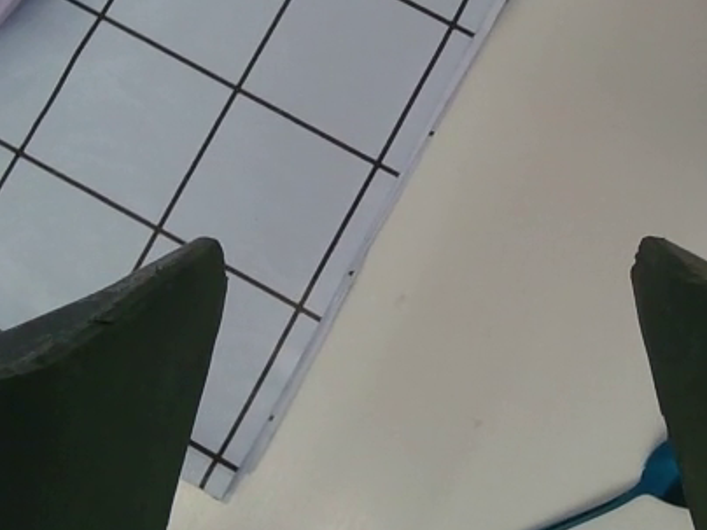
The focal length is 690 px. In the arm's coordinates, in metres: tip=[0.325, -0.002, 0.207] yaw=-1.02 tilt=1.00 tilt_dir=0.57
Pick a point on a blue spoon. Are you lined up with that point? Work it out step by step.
Blue spoon: pixel (658, 481)
Going straight down, the gripper lands at: (437, 250)
Offset right in the image ~ 0.110 m
Offset up in the image ~ -0.115 m
Image right, in the arm's axes = (cos(yaw), sin(yaw)) = (cos(-1.02), sin(-1.02)) = (0.523, -0.852)
Image up, in the arm's axes = (-sin(yaw), cos(yaw)) = (0.852, 0.523)
Move = offset right * image right + offset up * image up = 0.110 * (0.523, -0.852) + (-0.115) * (0.852, 0.523) = (-0.040, -0.154) m
Goal = tip + move = (0.325, -0.002) + (-0.040, -0.154) = (0.285, -0.156) m
Length of the move = sqrt((-0.040)**2 + (-0.154)**2) = 0.159 m
Lined up (within 0.02 m)? 0.159 >= 0.02, so no
